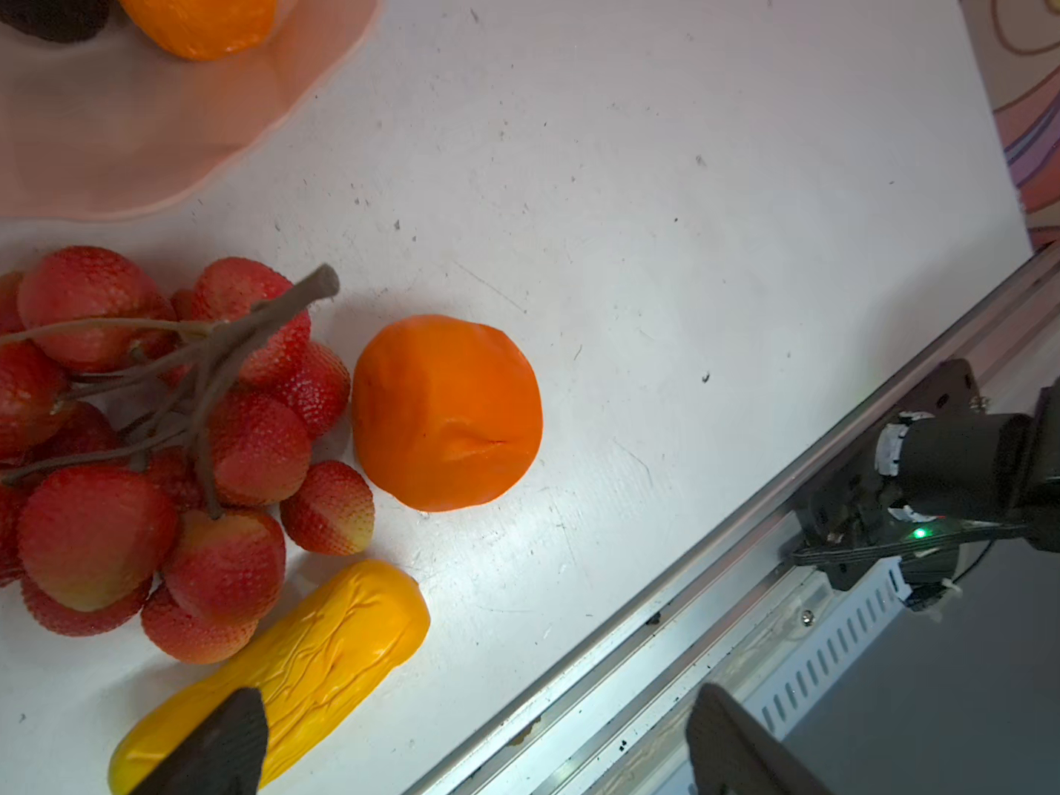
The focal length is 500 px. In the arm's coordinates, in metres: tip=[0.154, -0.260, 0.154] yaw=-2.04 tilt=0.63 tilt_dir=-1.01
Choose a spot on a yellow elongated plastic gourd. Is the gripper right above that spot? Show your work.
Yellow elongated plastic gourd: at (307, 655)
Spot straight below the gripper: (366, 597)
Error right in the image ≈ -0.021 m
Error up in the image ≈ -0.018 m
Image right, in the arm's axes = (cos(yaw), sin(yaw)) = (cos(-2.04), sin(-2.04)) = (-0.452, -0.892)
Image up, in the arm's axes = (-sin(yaw), cos(yaw)) = (0.892, -0.452)
Move = error right · image right + error up · image up = -0.021 · (-0.452, -0.892) + (-0.018) · (0.892, -0.452) = (-0.007, 0.027) m
New position = tip + move = (0.154, -0.260) + (-0.007, 0.027) = (0.147, -0.233) m
Distance to move = √((-0.007)² + 0.027²) = 0.028 m
Lined up (within 0.02 m)? 0.028 ≥ 0.02, so no
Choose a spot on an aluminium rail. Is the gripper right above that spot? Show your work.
Aluminium rail: at (676, 609)
Spot straight below the gripper: (366, 597)
Error right in the image ≈ 0.188 m
Error up in the image ≈ -0.030 m
Image right, in the arm's axes = (cos(yaw), sin(yaw)) = (cos(-2.04), sin(-2.04)) = (-0.452, -0.892)
Image up, in the arm's axes = (-sin(yaw), cos(yaw)) = (0.892, -0.452)
Move = error right · image right + error up · image up = 0.188 · (-0.452, -0.892) + (-0.030) · (0.892, -0.452) = (-0.112, -0.154) m
New position = tip + move = (0.154, -0.260) + (-0.112, -0.154) = (0.042, -0.414) m
Distance to move = √((-0.112)² + (-0.154)²) = 0.190 m
Lined up (within 0.02 m)? 0.190 ≥ 0.02, so no
